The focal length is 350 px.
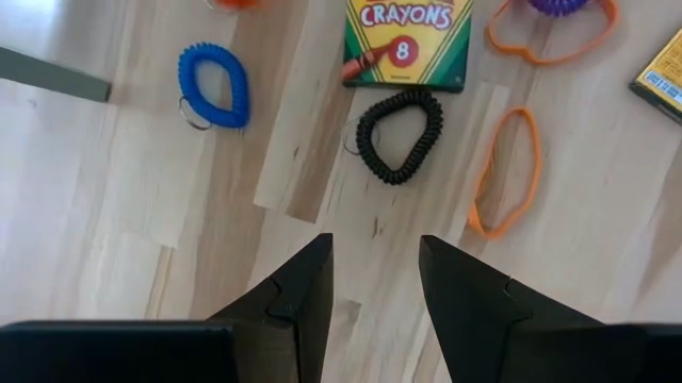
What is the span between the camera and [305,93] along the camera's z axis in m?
0.217

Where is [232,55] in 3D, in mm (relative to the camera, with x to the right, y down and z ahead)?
(-70, -88, 219)

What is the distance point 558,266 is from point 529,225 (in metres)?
0.030

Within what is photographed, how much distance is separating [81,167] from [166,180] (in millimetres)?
67

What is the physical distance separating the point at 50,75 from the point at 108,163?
2.57 inches

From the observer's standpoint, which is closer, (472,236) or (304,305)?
(304,305)

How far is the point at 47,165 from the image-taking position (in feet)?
0.810

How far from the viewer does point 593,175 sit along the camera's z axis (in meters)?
0.196

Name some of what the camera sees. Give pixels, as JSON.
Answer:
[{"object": "thin orange band", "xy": [506, 169]}]

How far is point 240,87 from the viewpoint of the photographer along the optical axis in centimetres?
21.4

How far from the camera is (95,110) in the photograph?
0.239 m

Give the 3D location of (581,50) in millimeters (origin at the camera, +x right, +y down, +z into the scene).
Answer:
(134, -81, 191)

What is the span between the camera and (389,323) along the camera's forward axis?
0.718 ft

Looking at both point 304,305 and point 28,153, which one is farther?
point 28,153

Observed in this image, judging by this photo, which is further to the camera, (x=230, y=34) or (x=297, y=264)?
(x=230, y=34)

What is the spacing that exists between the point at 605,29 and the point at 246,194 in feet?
0.762

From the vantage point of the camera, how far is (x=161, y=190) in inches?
9.27

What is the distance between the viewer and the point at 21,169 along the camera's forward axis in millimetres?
250
